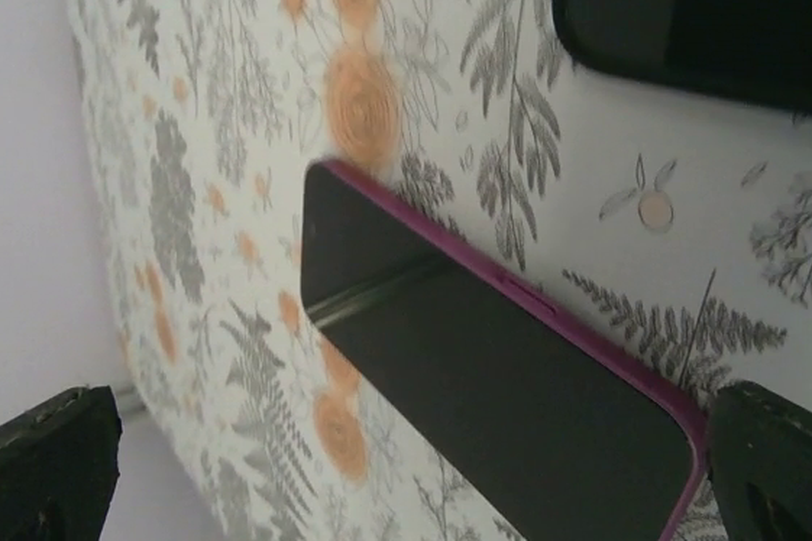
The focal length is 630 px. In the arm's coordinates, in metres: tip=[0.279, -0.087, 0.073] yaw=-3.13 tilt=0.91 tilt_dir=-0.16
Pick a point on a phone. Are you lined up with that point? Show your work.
Phone: at (565, 428)
Spot straight below the gripper: (658, 291)
Gap right in the picture ≈ -0.015 m
Gap up in the picture ≈ -0.041 m
Picture right, in the arm's axes = (cos(yaw), sin(yaw)) = (cos(-3.13), sin(-3.13)) = (-1.000, -0.012)
Picture up, in the arm's axes = (-sin(yaw), cos(yaw)) = (0.012, -1.000)
Move = gap right × picture right + gap up × picture up = -0.015 × (-1.000, -0.012) + (-0.041) × (0.012, -1.000) = (0.015, 0.041) m
Target = tip + move = (0.279, -0.087) + (0.015, 0.041) = (0.294, -0.046) m
Distance to move = √(0.015² + 0.041²) = 0.044 m
Lined up (within 0.02 m)? 0.044 ≥ 0.02, so no
